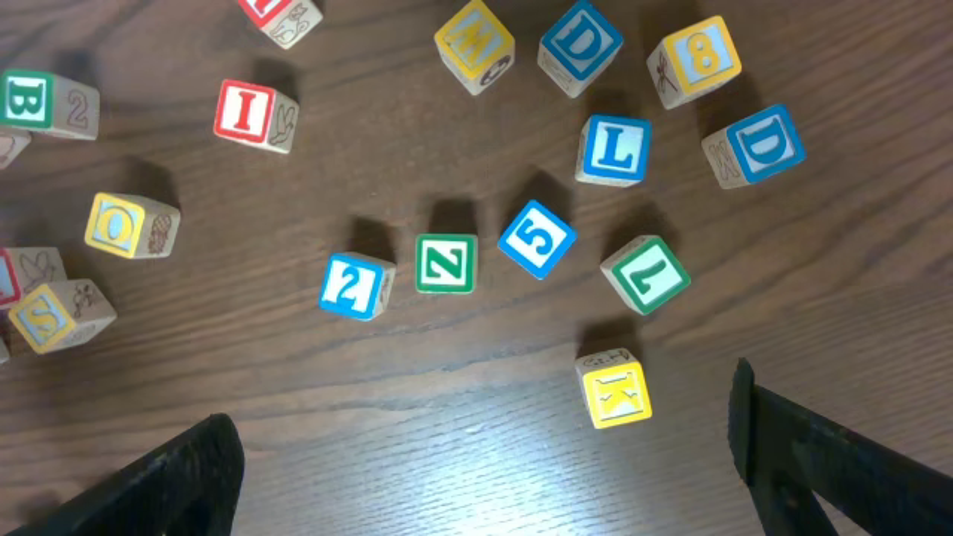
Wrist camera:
> side-to-side offset of the red-lettered cube near (256,116) from fingertips
Tell me briefly.
114 mm left, more or less.
> In the robot's wrist image, does the tool tip move up or down to aim at the red-lettered cube near (256,116)? Tell me briefly.
Up, in the image.
> Is the gripper lined up with the yellow-topped cube near (611,369) to within 43 mm?
no
> Would the yellow-topped cube near (611,369) remain out ahead of the end effector after it moves 100 mm forward?
yes
> Would the red-lettered cube near (256,116) remain out ahead of the end effector after it moves 130 mm forward?
yes
